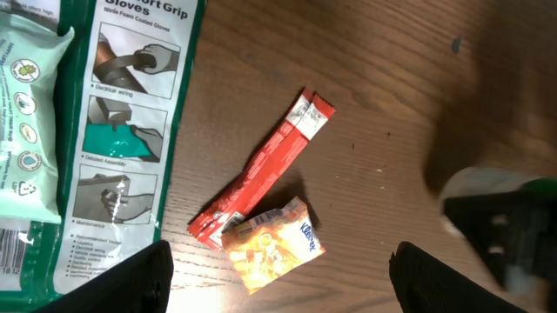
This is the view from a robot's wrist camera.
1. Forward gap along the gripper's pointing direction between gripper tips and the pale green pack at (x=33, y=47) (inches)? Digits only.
3.8
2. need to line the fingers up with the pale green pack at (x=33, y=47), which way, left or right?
left
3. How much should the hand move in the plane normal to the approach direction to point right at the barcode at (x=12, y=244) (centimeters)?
left by 18.1, down by 6.5
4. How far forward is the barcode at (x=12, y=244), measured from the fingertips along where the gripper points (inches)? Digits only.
2.9
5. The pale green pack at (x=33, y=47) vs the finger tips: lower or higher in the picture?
higher
